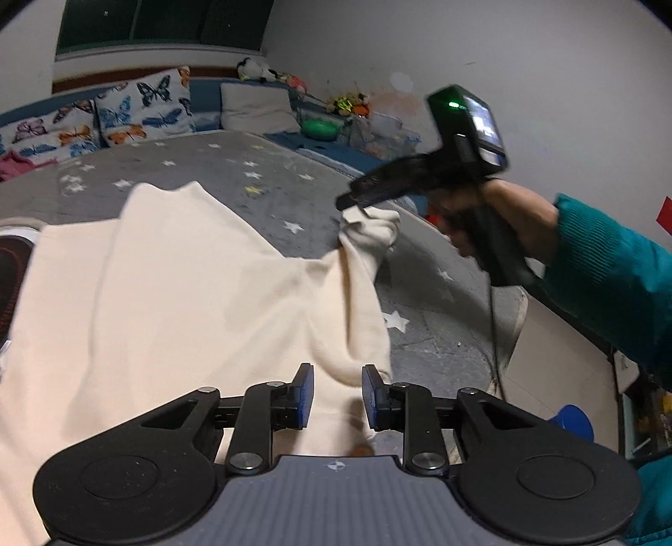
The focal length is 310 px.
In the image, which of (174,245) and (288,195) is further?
(288,195)

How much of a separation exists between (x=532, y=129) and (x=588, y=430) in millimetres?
1673

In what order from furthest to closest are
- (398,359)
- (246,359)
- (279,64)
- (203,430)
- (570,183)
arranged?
(279,64) → (570,183) → (398,359) → (246,359) → (203,430)

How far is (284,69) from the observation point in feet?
7.555

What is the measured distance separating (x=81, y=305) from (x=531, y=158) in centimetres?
211.9

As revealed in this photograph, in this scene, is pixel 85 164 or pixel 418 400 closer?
pixel 418 400

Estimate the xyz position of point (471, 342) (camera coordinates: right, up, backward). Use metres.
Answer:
(0.119, -0.041, -0.260)

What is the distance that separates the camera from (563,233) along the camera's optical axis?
20.5 cm

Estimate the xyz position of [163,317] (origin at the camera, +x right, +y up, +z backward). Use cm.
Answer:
(-11.8, -1.5, -18.8)

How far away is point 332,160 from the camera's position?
5.381 ft

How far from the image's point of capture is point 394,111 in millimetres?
1945

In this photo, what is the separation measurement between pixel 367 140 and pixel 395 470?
84.52 inches

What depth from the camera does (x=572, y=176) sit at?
4.597 feet

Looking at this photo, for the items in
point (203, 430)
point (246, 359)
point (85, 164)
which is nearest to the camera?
point (203, 430)

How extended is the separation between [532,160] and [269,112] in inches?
70.96

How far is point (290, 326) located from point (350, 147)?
2.079 metres

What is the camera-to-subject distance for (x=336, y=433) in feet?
0.529

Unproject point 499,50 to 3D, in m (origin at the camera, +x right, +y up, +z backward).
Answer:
(1.016, 1.553, -1.309)

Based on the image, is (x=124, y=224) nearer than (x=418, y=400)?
No

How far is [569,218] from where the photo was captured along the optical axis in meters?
0.201

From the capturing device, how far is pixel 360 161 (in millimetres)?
1769

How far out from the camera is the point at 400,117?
1.941 metres

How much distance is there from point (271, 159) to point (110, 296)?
15.83 inches
